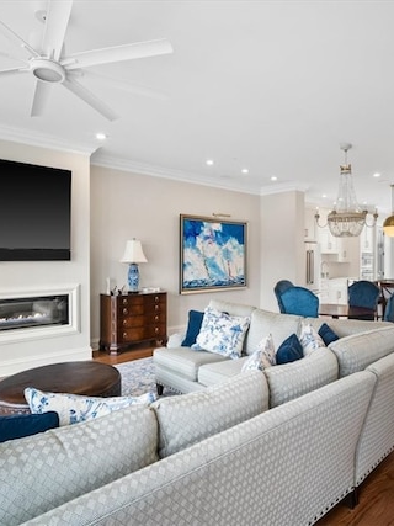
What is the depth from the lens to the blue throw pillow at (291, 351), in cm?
234.0
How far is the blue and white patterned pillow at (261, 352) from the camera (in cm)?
230.7
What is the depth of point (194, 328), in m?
3.736
